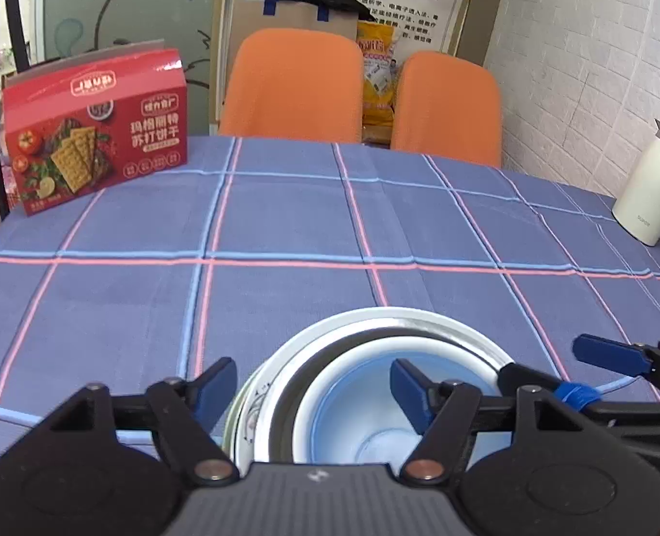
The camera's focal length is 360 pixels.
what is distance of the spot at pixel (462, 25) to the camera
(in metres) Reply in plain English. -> The spot at pixel (462, 25) has a depth from the camera of 1.143 m.
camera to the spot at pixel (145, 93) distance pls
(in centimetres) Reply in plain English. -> Measured from the camera, the spot at pixel (145, 93) is 33.6 cm away.
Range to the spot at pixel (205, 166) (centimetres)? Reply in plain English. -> The distance from the camera to the spot at pixel (205, 166) is 43.3 cm.
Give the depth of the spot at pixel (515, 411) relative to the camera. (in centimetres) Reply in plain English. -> The range from the camera to the spot at pixel (515, 411) is 8.5 cm.
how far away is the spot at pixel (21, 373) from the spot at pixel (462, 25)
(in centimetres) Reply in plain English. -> From the spot at pixel (462, 25) to the spot at pixel (21, 373) it is 162.5 cm.
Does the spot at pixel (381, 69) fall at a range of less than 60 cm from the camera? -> no
